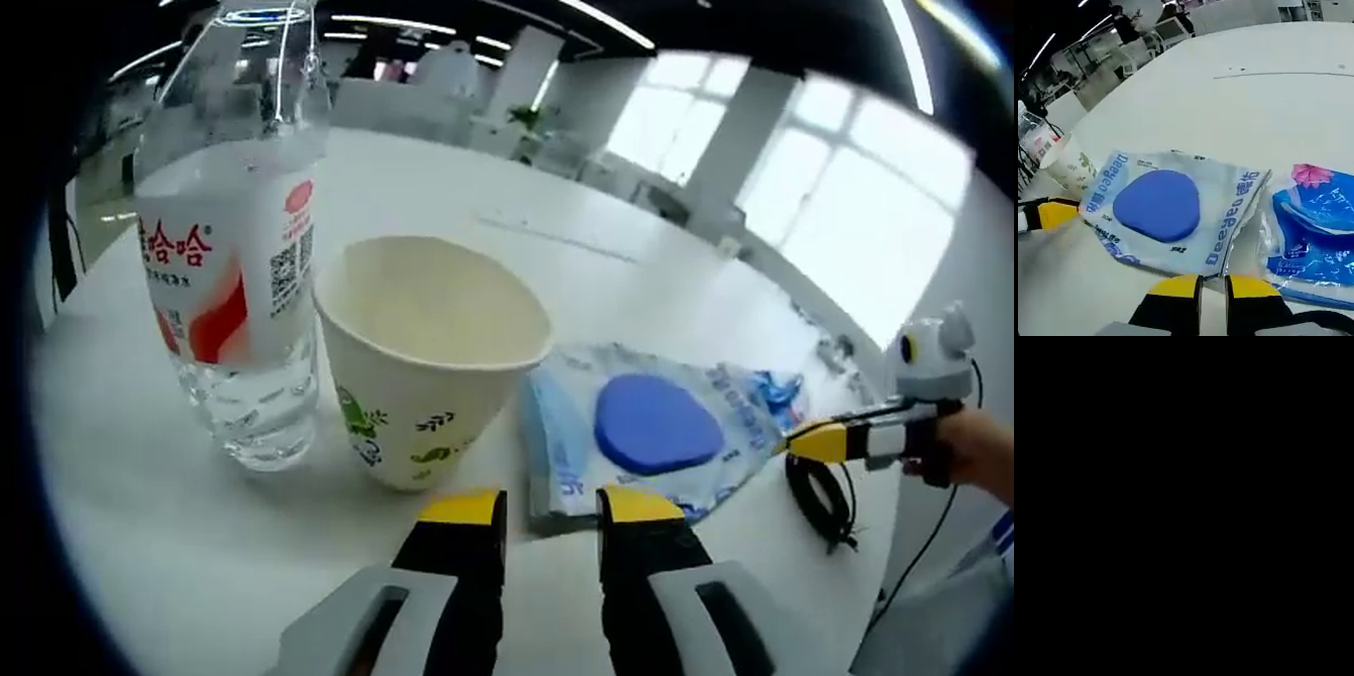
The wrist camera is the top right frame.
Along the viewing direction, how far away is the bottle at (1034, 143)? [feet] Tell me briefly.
Depth: 0.9 ft.
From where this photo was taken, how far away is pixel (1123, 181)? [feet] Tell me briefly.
About 0.9 ft from the camera.
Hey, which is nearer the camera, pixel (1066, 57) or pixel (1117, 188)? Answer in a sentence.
It looks like pixel (1117, 188) is nearer.
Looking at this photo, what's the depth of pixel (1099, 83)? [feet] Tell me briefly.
Maybe 14.7 ft.
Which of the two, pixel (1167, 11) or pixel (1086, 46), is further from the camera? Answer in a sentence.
That would be pixel (1086, 46).
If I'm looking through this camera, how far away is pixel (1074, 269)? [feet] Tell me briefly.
0.7 ft or so.
